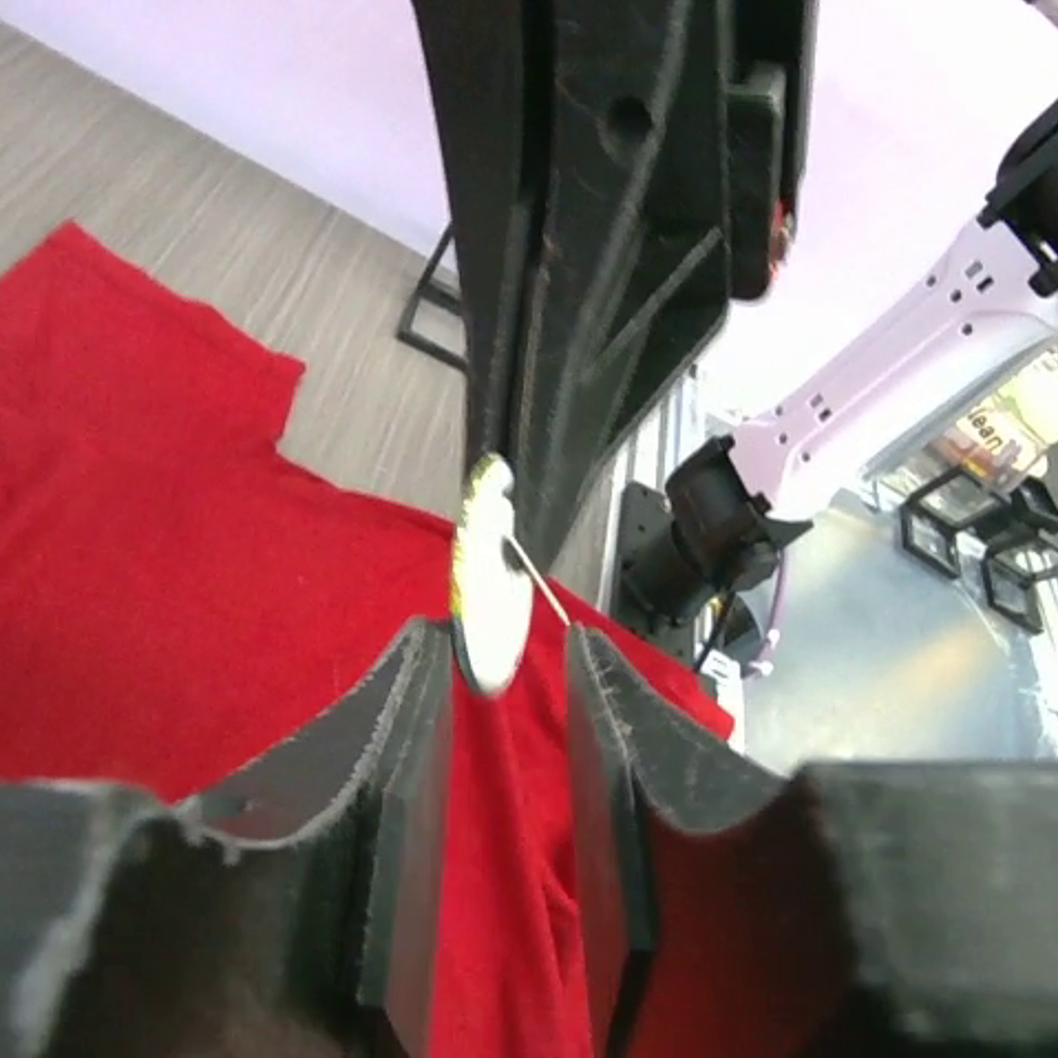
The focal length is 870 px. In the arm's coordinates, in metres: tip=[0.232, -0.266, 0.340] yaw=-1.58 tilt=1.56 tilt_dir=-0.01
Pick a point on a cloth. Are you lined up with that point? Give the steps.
Cloth: at (85, 577)
Spot straight below the gripper: (491, 655)
Error right in the picture ≈ -0.100 m
Error up in the picture ≈ 0.189 m
Picture right, in the arm's axes = (cos(yaw), sin(yaw)) = (cos(-1.58), sin(-1.58)) = (-0.009, -1.000)
Picture up, in the arm's axes = (-sin(yaw), cos(yaw)) = (1.000, -0.009)
Move = error right × picture right + error up × picture up = -0.100 × (-0.009, -1.000) + 0.189 × (1.000, -0.009) = (0.190, 0.098) m
New position = tip + move = (0.232, -0.266) + (0.190, 0.098) = (0.422, -0.168) m
Length of the move = √(0.190² + 0.098²) = 0.214 m
Lined up (within 0.02 m)? 0.214 ≥ 0.02, so no
